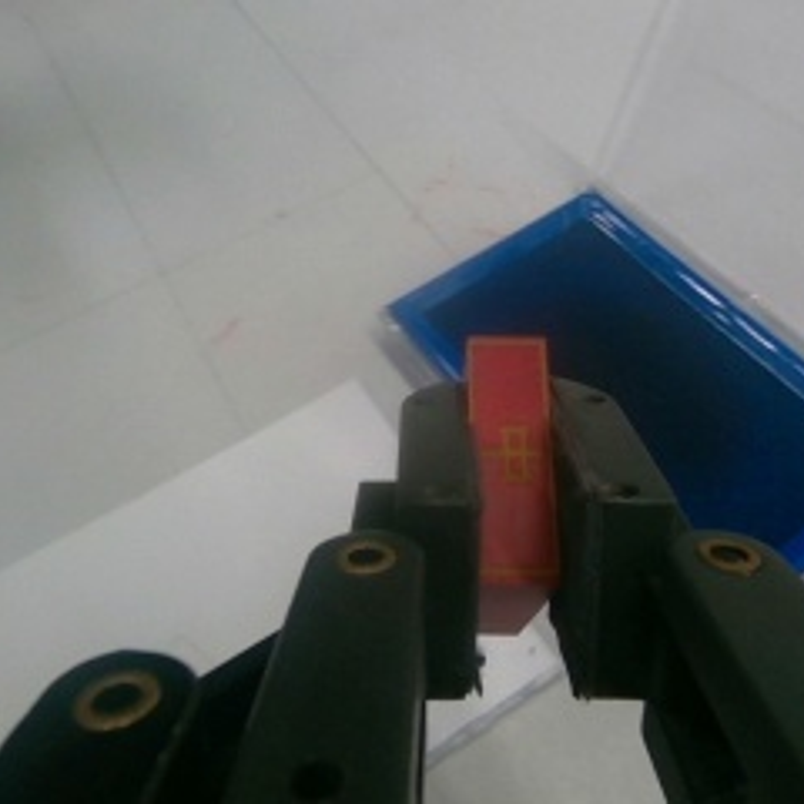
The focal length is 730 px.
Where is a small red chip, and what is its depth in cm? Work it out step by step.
Location: (510, 400)
Endpoints: (505, 341), (521, 629)
Size in pixels = sqrt((521 - 505)**2 + (629 - 341)**2) = 288 px
Actual size ~ 3.9 cm
Depth = focal length * actual size / size in pixels = 730 * 3.9 / 288 = 9.9 cm
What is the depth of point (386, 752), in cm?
4.9
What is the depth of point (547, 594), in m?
0.087
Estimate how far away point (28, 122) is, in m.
0.328
